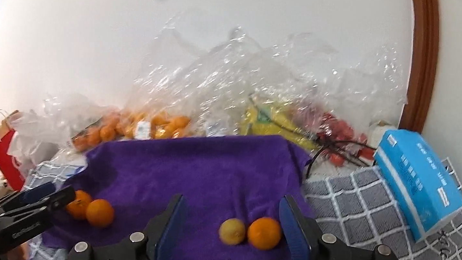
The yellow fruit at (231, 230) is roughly 0.028 m across.
